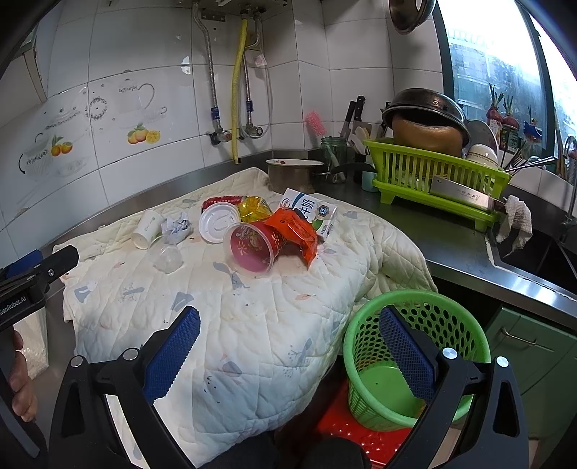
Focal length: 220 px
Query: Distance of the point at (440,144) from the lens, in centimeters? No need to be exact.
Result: 41 centimeters
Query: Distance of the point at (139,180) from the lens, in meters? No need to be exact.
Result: 0.49 meters
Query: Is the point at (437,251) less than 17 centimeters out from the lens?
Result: no
